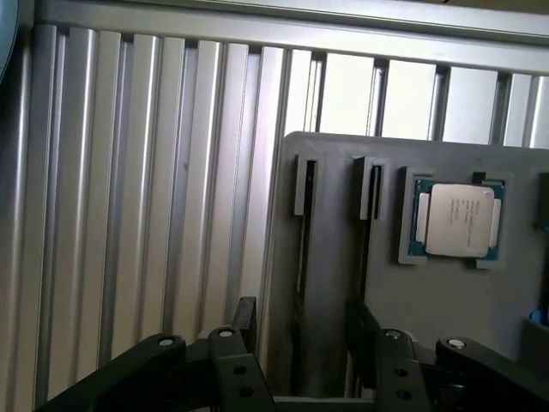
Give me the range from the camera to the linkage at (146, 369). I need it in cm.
I'd estimate 8.6cm.

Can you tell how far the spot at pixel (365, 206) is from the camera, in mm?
186mm or so.

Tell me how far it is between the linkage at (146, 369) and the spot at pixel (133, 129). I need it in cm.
The distance is about 16.4cm.

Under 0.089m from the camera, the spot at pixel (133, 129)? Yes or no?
No.

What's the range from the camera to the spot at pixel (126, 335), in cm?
Around 21.6cm.

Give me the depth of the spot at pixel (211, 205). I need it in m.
It's roughly 0.214m from the lens.

